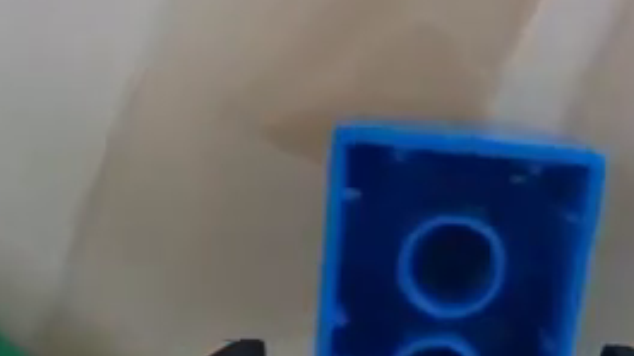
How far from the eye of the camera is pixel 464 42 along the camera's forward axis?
4.85 inches

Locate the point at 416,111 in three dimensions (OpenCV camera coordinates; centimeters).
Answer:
(1.6, -1.0, 12.6)

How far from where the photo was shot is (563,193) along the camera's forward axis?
10.3 cm

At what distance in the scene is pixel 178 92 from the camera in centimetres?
13.1

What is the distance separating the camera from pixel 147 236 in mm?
136

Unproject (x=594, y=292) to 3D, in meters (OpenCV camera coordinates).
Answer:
(0.046, 0.019, 0.126)

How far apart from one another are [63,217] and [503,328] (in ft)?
0.255

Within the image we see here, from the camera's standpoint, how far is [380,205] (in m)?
0.108

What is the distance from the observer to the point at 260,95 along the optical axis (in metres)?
0.129

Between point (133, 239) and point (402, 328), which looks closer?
point (402, 328)

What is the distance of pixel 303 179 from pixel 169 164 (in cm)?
2.3

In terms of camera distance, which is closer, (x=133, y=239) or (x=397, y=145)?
(x=397, y=145)

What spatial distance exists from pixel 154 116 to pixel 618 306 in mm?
84

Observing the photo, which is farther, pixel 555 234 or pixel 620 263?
pixel 620 263

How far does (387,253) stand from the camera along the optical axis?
0.108m

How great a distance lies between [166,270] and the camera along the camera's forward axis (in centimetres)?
13.6

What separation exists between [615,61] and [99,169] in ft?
0.283

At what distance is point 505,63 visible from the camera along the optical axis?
4.83 inches

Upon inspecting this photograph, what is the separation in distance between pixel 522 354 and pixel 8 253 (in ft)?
0.297

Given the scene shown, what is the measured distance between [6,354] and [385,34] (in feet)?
0.278

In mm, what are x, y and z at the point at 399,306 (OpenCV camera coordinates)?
(12, 18, 108)
